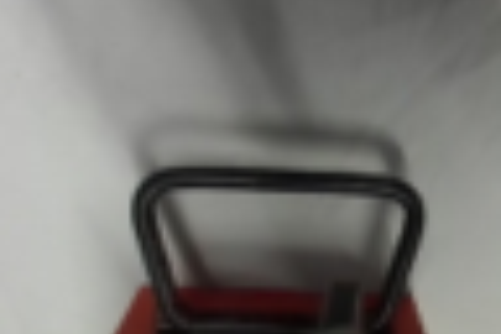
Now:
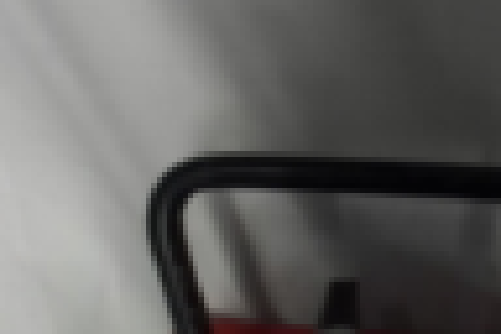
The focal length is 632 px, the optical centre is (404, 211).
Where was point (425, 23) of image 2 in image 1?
[309, 233]
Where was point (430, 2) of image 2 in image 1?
[312, 221]
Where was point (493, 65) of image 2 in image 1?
[354, 256]
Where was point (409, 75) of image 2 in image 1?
[299, 262]
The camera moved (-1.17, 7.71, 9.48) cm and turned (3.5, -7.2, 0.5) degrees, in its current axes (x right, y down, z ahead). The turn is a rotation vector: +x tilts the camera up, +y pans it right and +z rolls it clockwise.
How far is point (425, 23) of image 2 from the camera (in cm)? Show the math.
Same point in image 1: (309, 233)
Lens distortion: small
Without the rotation = (309, 233) rotated by (-3.5, 7.2, -0.5) degrees = (389, 272)
Shift in y = 272 - 23 = 249 px
Pixels from centre = 272 - 211 = 61 px
Depth = (focal length · move down - pixels from centre · move ahead) / shift = (632 · 7.71 - 61 · 9.48) / 249 = (4872.72 - 578.28) / 249 = 4294.44 / 249 = 17.2 cm
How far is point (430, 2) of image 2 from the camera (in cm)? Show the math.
Same point in image 1: (312, 221)
Lens distortion: small
Without the rotation = (312, 221) rotated by (-3.5, 7.2, -0.5) degrees = (392, 260)
Shift in y = 260 - 2 = 258 px
Pixels from centre = 260 - 211 = 49 px
Depth = (focal length · move down - pixels from centre · move ahead) / shift = (632 · 7.71 - 49 · 9.48) / 258 = (4872.72 - 464.52) / 258 = 4408.2 / 258 = 17.1 cm
